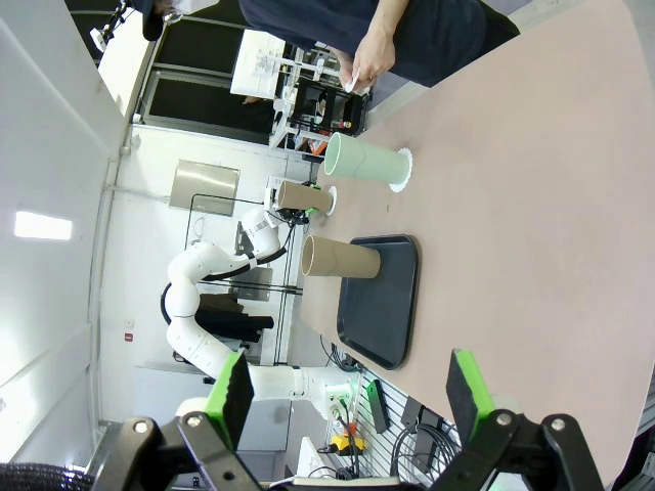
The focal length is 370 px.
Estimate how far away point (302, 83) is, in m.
3.20
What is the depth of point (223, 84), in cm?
445.9
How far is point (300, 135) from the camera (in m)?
3.34
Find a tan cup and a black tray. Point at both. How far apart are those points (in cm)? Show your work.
Tan cup: pixel (325, 258), depth ≈ 74.2 cm
Black tray: pixel (376, 307), depth ≈ 78.9 cm
Gap in the image plane ≈ 15.2 cm
Depth gap = 78.9 − 74.2 = 4.7 cm
Straight-line distance = √(gap in the image plane² + depth gap²) = √(15.2² + 4.7²) = 15.9 cm
